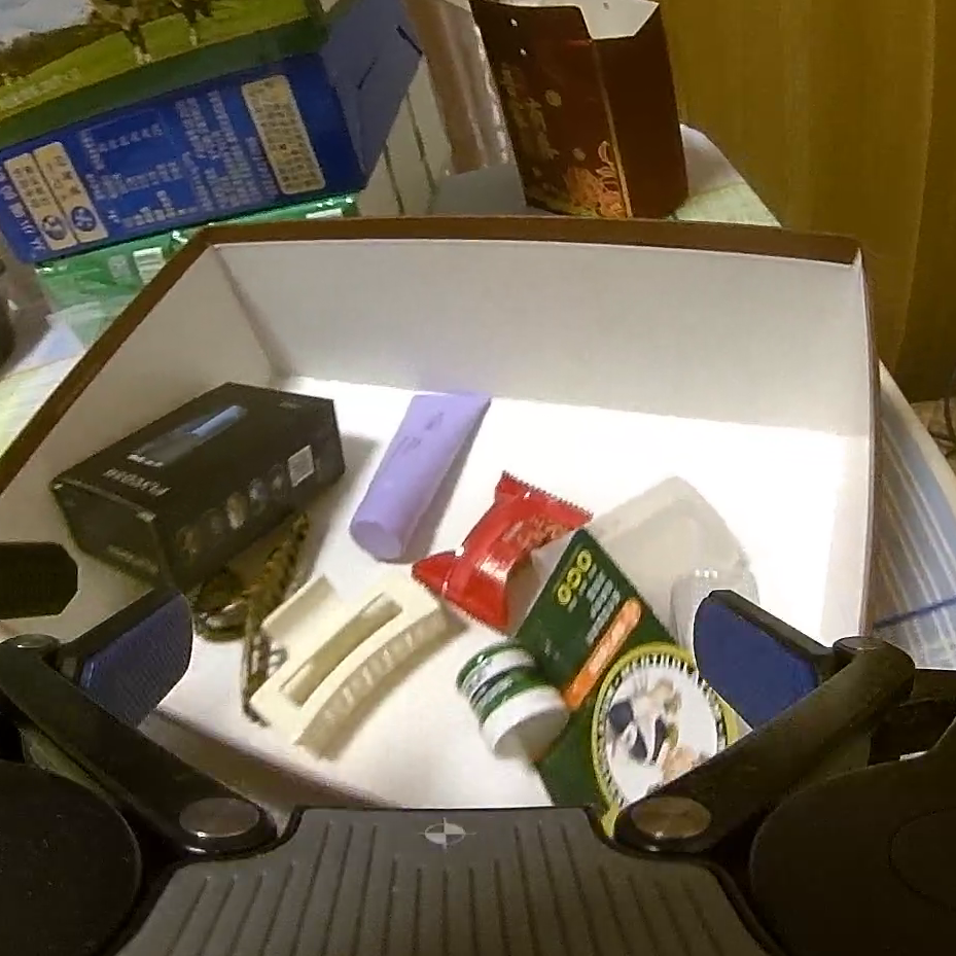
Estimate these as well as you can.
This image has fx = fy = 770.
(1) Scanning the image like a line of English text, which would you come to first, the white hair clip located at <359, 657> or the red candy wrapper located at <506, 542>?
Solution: the white hair clip
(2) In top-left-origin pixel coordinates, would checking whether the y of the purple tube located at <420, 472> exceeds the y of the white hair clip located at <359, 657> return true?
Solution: no
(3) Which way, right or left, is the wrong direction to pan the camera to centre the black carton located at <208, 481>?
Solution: right
